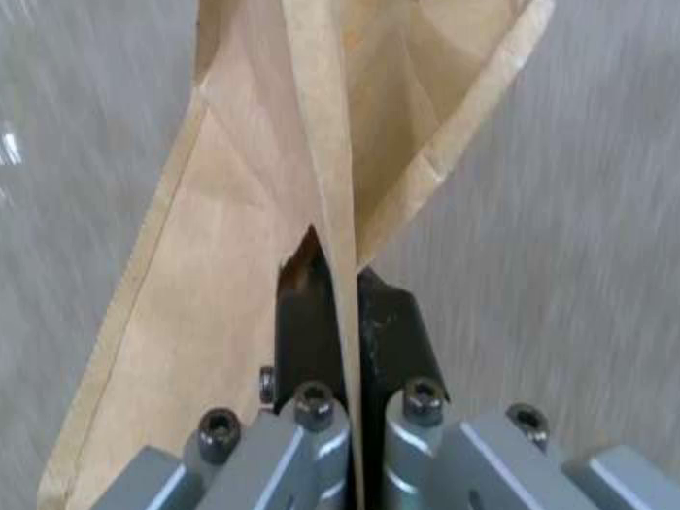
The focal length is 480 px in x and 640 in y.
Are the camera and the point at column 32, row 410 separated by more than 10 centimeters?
yes

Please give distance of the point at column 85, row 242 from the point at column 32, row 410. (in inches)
about 4.1 inches

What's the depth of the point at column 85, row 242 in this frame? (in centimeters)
about 36.5 centimeters

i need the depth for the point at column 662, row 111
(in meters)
about 0.395 meters

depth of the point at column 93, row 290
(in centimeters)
about 35.0 centimeters

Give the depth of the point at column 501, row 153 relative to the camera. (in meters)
about 0.386 meters

